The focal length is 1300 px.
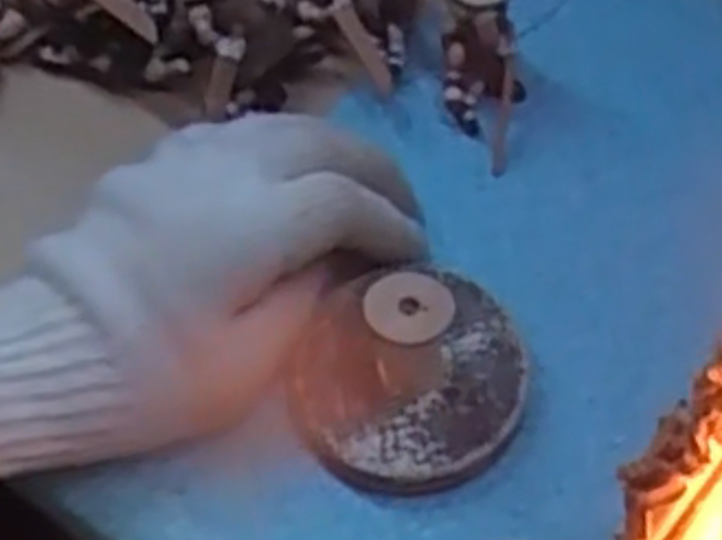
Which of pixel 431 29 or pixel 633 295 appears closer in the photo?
pixel 633 295

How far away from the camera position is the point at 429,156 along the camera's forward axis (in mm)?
508

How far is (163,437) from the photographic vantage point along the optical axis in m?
0.425

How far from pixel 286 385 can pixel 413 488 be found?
56 mm

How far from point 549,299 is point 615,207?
0.157ft

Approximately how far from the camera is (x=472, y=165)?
50.1 centimetres

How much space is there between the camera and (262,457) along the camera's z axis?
0.434m

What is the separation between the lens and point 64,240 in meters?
0.435

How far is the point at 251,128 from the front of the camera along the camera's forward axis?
46.0 cm

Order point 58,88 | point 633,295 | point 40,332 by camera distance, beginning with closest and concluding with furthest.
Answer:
1. point 40,332
2. point 633,295
3. point 58,88

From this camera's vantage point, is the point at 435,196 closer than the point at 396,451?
No

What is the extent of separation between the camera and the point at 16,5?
20.47 inches

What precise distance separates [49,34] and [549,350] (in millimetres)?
235

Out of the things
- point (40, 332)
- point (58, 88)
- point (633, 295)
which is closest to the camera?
point (40, 332)

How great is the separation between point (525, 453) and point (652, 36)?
7.73 inches

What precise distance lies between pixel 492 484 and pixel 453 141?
0.470 ft

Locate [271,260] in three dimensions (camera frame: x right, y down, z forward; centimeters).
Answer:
(-2.9, -0.3, 42.6)

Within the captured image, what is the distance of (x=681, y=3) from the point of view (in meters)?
0.535

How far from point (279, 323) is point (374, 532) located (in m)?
0.075

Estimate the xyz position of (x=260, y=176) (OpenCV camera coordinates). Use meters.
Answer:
(-0.033, -0.031, 0.434)

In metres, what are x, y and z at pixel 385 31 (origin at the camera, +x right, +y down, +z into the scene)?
(0.010, -0.096, 0.519)

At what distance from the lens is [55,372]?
0.406 meters
